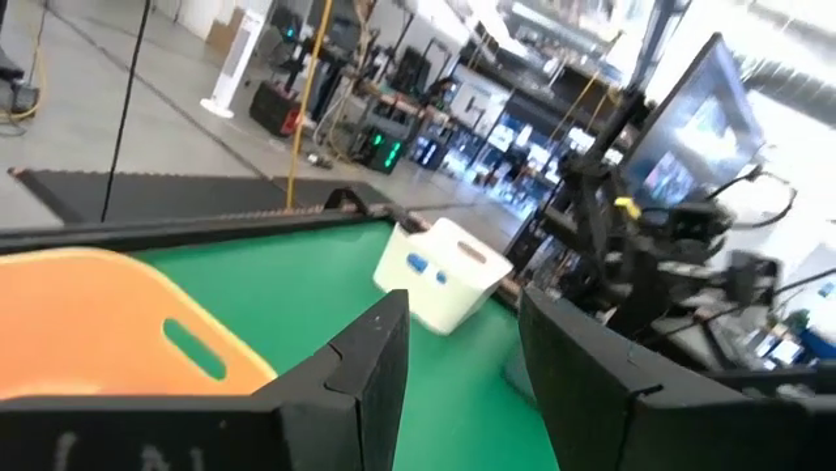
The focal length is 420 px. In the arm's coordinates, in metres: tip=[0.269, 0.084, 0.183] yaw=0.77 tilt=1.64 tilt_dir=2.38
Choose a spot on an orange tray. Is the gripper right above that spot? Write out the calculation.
Orange tray: at (88, 301)
Going straight down, the gripper lands: below the picture
Error right in the picture: about -0.138 m
Error up in the picture: about 0.099 m
Picture right, in the arm's axes = (cos(yaw), sin(yaw)) = (cos(0.77), sin(0.77)) = (0.718, 0.696)
Picture up, in the arm's axes = (-sin(yaw), cos(yaw)) = (-0.696, 0.718)
Move = error right * picture right + error up * picture up = -0.138 * (0.718, 0.696) + 0.099 * (-0.696, 0.718) = (-0.168, -0.025) m
New position = tip + move = (0.269, 0.084) + (-0.168, -0.025) = (0.101, 0.059) m
Length of the move = sqrt((-0.168)^2 + (-0.025)^2) = 0.170 m
Lined up (within 0.02 m)? 0.170 >= 0.02, so no
